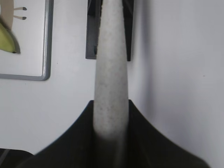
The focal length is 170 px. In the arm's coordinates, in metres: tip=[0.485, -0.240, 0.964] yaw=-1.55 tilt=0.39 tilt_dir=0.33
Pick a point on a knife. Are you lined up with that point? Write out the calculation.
Knife: pixel (110, 63)
Where the gripper would land: (111, 113)
Gap right in the image ~ 0.003 m
Gap up in the image ~ 0.034 m
Image right, in the arm's axes = (cos(yaw), sin(yaw)) = (cos(-1.55), sin(-1.55)) = (0.021, -1.000)
Image up, in the arm's axes = (-sin(yaw), cos(yaw)) = (1.000, 0.021)
Move = gap right * image right + gap up * image up = 0.003 * (0.021, -1.000) + 0.034 * (1.000, 0.021) = (0.034, -0.002) m
New position = tip + move = (0.485, -0.240) + (0.034, -0.002) = (0.519, -0.242) m
Distance to move = sqrt(0.034**2 + (-0.002)**2) = 0.034 m
Lined up (within 0.02 m)? 0.034 >= 0.02, so no
